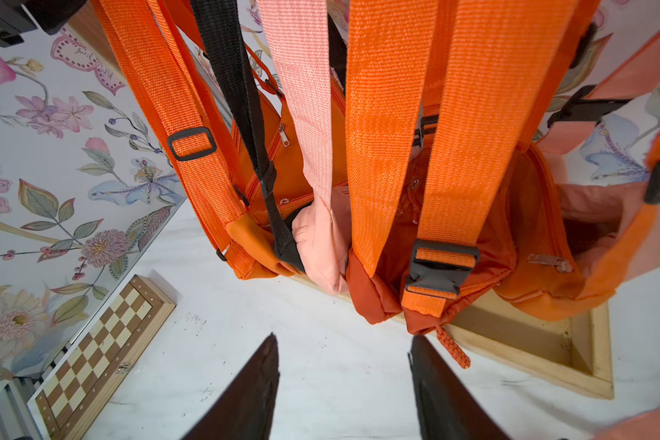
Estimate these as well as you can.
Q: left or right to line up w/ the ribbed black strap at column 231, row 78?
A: left
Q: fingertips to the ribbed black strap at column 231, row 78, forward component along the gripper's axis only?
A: 11.8 cm
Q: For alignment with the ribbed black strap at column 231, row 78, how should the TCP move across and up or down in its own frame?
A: left by 7.6 cm / up by 8.8 cm
